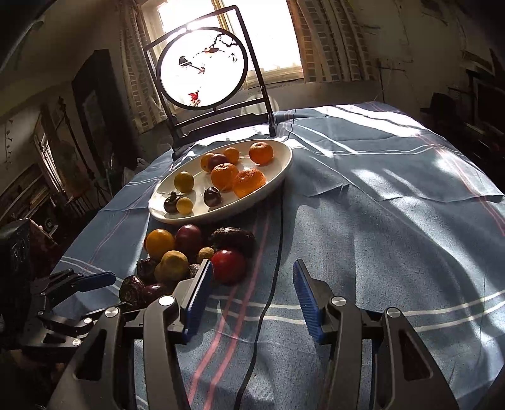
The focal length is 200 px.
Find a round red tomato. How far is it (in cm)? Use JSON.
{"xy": [228, 266], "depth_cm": 16.3}
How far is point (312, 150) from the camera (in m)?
0.36
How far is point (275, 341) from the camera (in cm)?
10.9
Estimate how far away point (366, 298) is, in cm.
12.1
